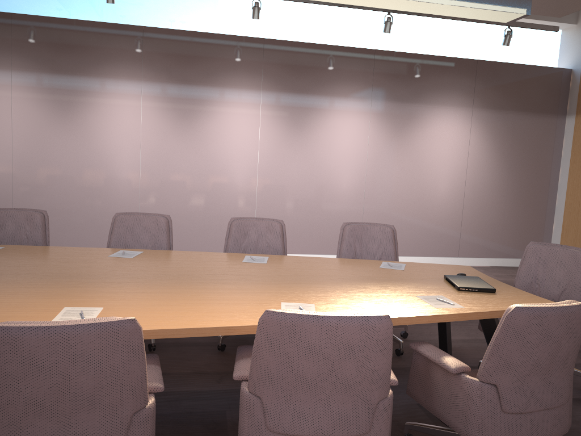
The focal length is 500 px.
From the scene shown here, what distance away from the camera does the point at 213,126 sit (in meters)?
6.73

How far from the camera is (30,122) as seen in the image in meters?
6.33

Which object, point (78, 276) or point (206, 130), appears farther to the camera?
point (206, 130)

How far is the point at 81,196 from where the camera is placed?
21.5 ft

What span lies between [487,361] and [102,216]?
564 centimetres

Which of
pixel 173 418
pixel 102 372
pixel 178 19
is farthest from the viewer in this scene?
pixel 178 19

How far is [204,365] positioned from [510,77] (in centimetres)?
627

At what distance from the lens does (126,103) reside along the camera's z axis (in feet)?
21.3

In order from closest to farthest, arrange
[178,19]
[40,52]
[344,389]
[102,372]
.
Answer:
[102,372]
[344,389]
[40,52]
[178,19]

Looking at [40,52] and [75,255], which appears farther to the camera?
[40,52]

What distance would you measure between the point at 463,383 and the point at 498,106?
622 centimetres

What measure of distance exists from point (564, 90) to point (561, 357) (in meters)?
6.70

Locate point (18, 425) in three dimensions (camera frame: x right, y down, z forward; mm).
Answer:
(-841, 641, 1556)

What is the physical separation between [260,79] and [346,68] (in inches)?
47.7

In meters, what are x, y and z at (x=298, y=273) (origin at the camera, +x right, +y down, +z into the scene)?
(0.05, 0.36, 3.21)

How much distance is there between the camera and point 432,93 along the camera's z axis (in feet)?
23.7

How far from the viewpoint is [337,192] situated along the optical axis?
7.16 metres

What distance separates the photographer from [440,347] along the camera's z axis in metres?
3.73

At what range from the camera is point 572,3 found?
4.82m

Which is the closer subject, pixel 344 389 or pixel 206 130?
pixel 344 389

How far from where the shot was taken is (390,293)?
9.38 ft

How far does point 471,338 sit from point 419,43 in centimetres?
473

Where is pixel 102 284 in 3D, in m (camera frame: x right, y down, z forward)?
(-1.01, 0.36, 2.71)
